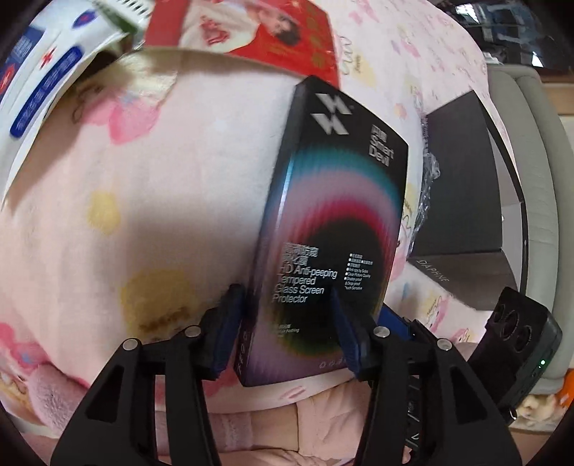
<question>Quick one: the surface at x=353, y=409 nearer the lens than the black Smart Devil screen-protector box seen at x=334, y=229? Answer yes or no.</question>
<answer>No.</answer>
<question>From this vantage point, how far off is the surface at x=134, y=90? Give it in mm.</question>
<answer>Around 69 mm.</answer>
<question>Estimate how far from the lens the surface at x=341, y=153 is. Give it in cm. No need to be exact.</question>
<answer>Around 11 cm.</answer>
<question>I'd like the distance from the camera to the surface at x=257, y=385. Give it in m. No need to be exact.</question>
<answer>Around 0.10 m.</answer>
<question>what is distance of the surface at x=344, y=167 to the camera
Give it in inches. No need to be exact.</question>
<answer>Around 5 in.</answer>
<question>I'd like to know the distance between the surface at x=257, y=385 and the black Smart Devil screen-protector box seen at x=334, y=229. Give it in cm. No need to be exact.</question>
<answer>Around 10 cm.</answer>
